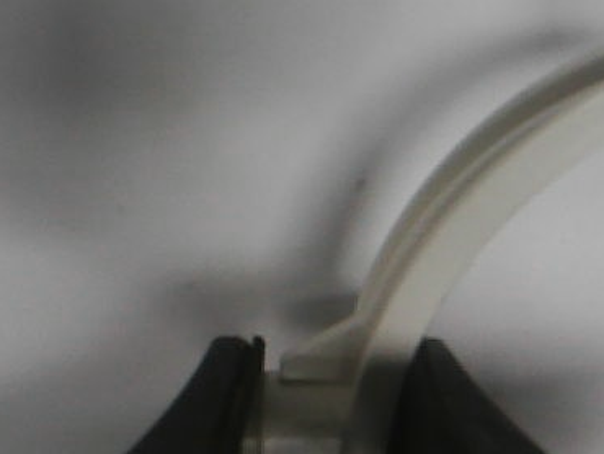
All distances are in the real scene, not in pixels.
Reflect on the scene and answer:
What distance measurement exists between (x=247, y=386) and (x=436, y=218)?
0.04 metres

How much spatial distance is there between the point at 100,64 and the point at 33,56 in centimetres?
1.0

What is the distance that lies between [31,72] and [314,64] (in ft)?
0.16

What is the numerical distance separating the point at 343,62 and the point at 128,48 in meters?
0.04

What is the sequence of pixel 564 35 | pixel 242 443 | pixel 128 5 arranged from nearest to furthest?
pixel 242 443, pixel 128 5, pixel 564 35

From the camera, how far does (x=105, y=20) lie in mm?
135

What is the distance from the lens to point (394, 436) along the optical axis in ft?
0.39

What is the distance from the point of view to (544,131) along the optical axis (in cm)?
10.8

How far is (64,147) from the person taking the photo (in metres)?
0.14

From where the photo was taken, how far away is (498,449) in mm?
86

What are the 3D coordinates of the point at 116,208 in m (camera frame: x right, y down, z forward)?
(-0.032, -0.003, 0.139)

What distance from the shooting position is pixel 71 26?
0.436ft

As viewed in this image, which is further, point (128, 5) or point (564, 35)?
point (564, 35)

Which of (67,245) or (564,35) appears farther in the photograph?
(564,35)

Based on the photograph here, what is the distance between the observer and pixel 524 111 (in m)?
0.12

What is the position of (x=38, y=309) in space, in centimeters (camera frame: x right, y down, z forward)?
(-4.4, 1.4, 13.7)

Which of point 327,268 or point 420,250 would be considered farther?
point 327,268

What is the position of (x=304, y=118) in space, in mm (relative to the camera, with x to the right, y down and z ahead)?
(0, -20, 148)

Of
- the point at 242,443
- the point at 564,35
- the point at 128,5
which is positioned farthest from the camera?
the point at 564,35

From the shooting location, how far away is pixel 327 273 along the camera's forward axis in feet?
0.51

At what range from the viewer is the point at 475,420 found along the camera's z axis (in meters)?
0.09
